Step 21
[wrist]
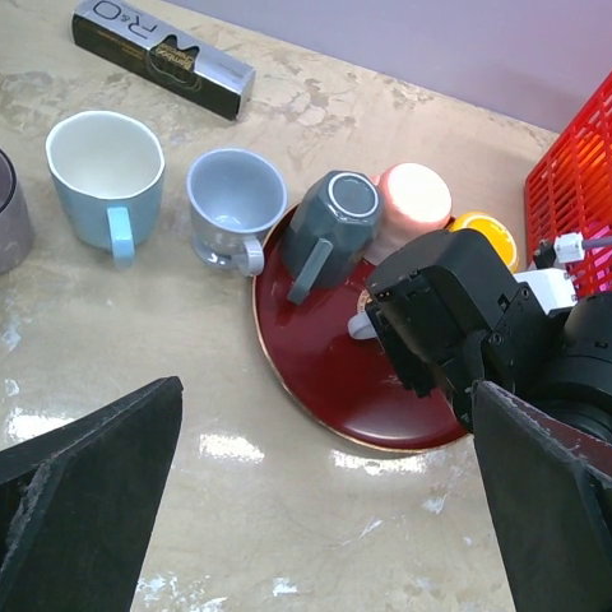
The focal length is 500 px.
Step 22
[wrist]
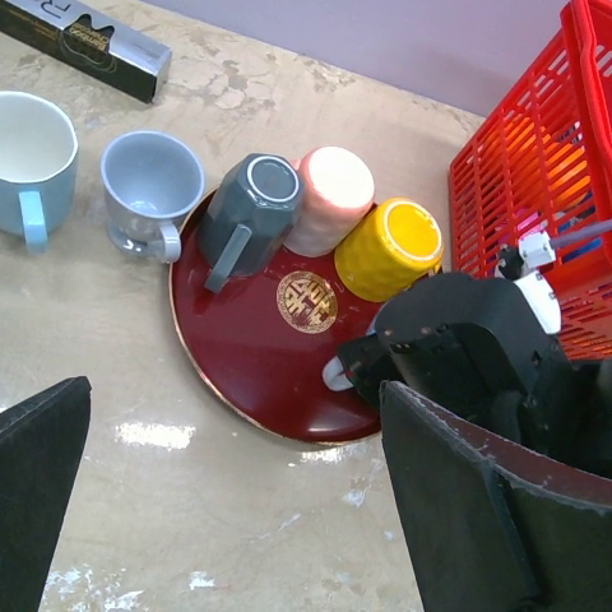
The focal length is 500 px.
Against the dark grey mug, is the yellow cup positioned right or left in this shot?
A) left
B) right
B
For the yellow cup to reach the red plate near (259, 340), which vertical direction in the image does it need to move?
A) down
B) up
A
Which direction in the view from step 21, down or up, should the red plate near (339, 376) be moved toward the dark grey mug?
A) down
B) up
B
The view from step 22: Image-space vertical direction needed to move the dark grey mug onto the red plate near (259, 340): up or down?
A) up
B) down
B
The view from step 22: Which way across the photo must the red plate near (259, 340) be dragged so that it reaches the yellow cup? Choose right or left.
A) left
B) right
B
